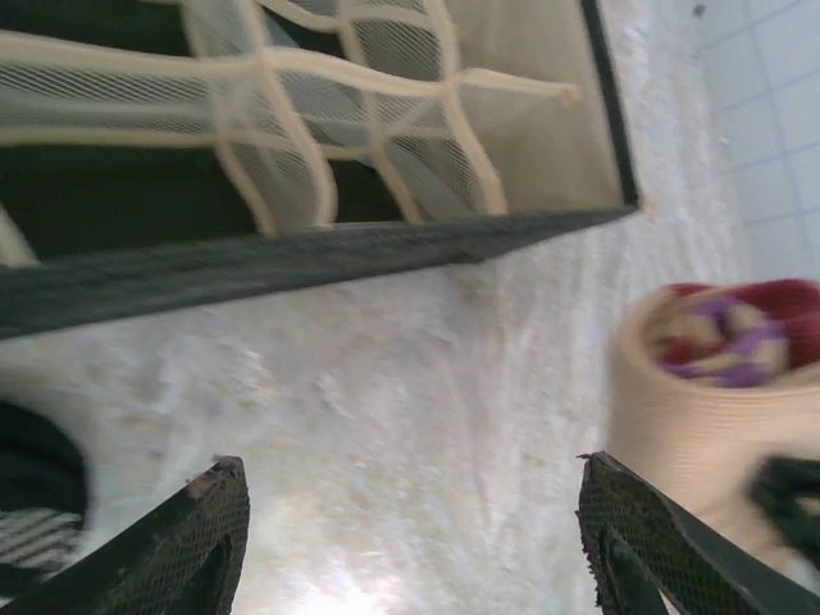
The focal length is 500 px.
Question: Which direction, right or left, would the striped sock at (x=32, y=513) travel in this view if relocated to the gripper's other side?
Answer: Right.

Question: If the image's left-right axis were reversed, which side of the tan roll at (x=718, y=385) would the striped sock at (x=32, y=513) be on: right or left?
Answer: Right.

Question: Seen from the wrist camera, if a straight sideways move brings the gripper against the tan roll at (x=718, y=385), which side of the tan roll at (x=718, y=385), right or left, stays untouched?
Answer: Right.

